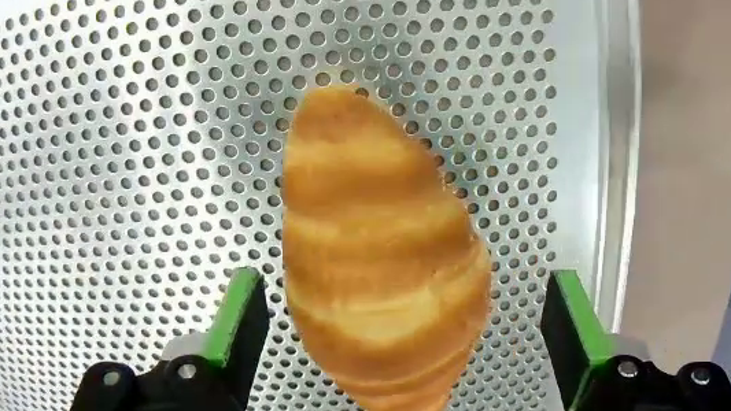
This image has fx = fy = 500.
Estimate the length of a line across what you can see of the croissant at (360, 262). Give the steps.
Physical span ≈ 6.6 cm
Opposite edges: (284, 262), (488, 262)
Span in pixels = 488 - 284 = 204 px
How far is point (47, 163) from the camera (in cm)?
16.2
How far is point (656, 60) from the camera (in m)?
0.179
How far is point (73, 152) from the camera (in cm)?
16.2
